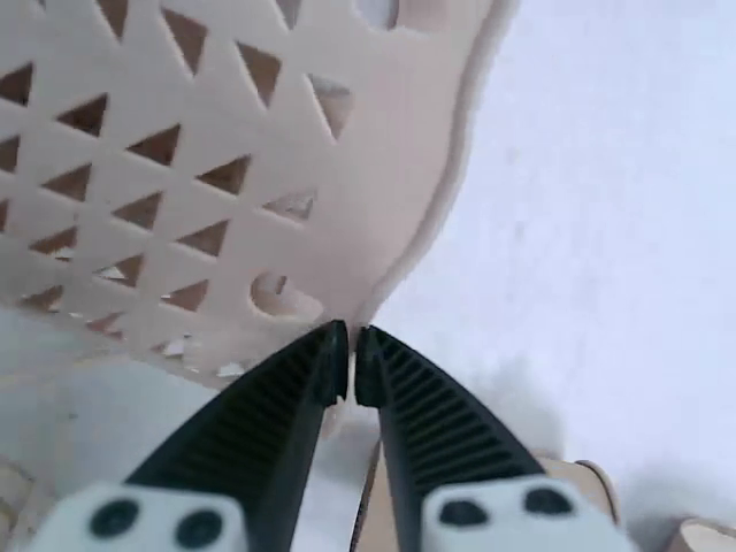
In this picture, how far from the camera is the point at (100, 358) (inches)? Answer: 8.2
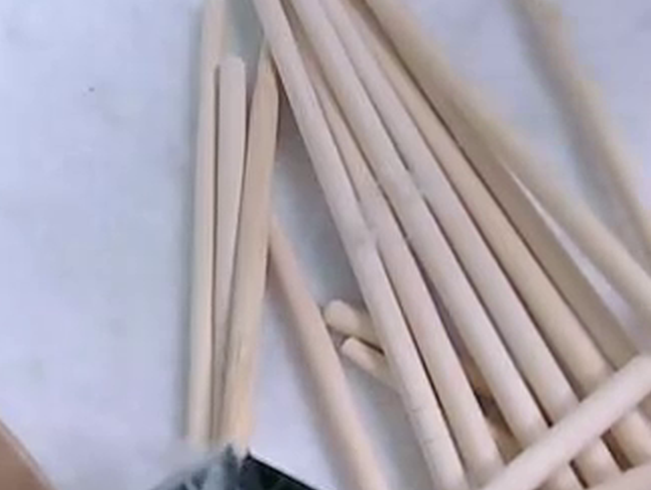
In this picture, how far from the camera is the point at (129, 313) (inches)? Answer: 6.9
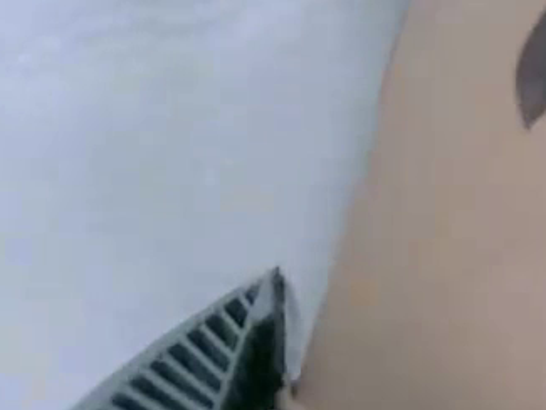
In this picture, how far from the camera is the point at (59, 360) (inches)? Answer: 9.0
